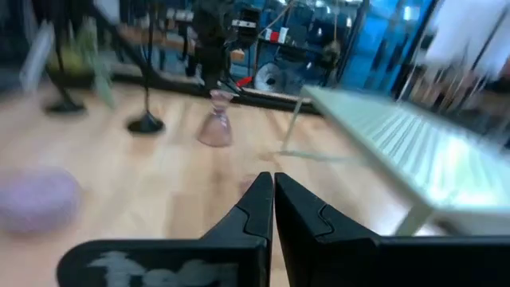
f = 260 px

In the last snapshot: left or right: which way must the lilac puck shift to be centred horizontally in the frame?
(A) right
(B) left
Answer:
(A) right
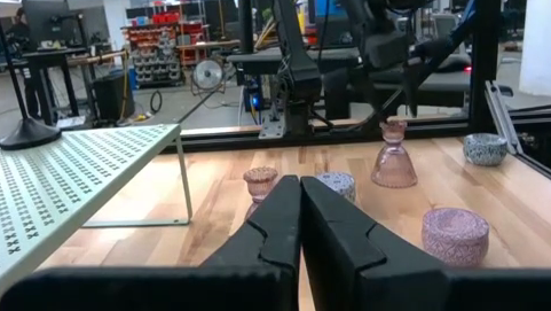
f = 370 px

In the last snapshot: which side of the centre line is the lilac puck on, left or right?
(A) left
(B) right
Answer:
(B) right
